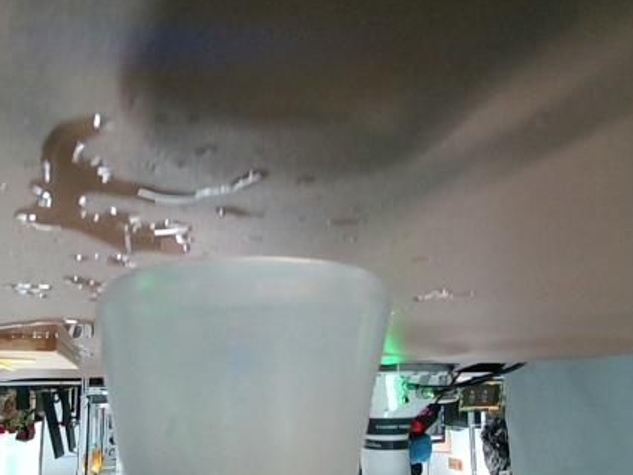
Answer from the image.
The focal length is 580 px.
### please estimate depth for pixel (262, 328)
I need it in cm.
11 cm.

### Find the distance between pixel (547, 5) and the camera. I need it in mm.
91 mm.

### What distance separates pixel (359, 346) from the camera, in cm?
12 cm.

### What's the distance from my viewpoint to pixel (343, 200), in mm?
176 mm.

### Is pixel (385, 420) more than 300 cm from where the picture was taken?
No.

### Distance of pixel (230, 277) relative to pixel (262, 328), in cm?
1 cm.

